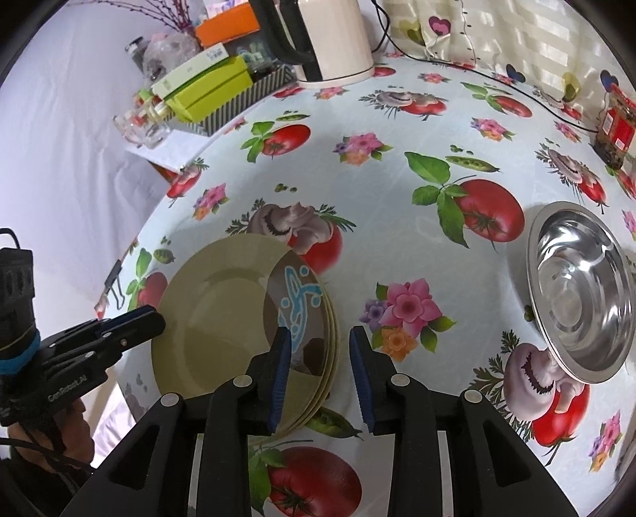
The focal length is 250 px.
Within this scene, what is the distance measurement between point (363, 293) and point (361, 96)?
29.9 cm

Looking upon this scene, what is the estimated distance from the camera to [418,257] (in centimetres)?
16.6

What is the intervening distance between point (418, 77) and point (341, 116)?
18.9 cm

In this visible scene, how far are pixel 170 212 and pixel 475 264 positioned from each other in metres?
0.360

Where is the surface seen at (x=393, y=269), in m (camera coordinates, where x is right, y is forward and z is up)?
(0.054, 0.168, 0.001)

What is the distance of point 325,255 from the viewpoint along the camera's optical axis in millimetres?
189

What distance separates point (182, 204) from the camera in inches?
11.34

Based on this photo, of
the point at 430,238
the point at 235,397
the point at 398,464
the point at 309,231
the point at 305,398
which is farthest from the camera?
the point at 309,231

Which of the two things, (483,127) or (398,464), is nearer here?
(398,464)

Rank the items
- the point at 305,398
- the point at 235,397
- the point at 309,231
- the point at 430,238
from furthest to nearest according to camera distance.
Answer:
the point at 309,231
the point at 430,238
the point at 305,398
the point at 235,397

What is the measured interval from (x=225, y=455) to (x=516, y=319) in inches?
7.07

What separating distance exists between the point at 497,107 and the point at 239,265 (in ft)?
1.285

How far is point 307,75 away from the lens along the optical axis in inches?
12.30

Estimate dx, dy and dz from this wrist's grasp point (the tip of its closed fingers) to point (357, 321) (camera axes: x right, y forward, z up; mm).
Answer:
(26, 31, 2)

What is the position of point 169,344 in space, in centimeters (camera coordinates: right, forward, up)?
(-11.5, 15.9, -5.8)

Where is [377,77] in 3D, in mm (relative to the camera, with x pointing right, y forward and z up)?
(103, 315, 333)

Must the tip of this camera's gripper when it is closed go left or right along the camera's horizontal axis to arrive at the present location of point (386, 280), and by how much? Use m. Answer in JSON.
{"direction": "right", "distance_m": 0.047}

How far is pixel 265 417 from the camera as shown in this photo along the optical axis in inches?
2.49

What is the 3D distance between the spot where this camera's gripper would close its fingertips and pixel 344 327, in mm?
36

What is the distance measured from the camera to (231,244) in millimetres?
176

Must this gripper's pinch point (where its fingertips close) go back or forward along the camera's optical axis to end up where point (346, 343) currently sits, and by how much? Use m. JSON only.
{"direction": "forward", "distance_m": 0.026}

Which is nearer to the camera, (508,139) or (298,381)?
(298,381)

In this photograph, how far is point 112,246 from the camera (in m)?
0.833

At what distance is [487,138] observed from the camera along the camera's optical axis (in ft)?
0.643

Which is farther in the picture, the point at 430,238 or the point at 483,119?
the point at 483,119

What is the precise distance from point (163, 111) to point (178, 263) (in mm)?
594

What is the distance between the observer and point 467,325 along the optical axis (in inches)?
5.36
